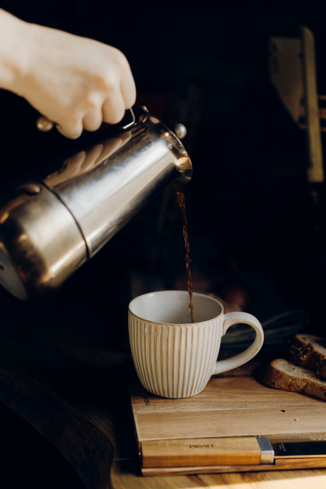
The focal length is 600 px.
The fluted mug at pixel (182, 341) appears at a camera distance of 54 centimeters.
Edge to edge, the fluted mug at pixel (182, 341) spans 12 centimeters.
